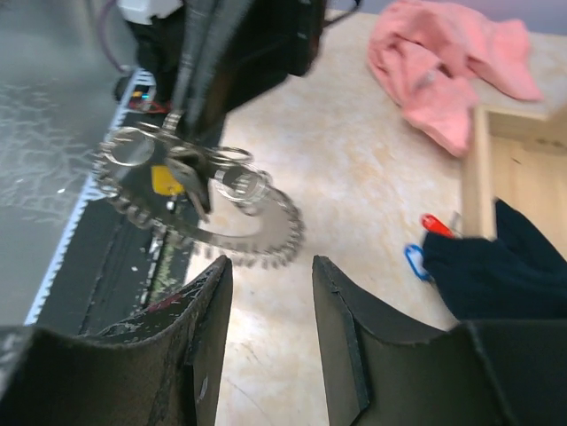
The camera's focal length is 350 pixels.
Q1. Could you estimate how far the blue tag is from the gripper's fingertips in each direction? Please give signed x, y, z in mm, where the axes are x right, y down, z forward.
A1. (174, 29, 302)

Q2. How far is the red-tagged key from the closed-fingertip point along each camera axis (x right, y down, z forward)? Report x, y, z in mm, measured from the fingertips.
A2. (205, -9, 320)

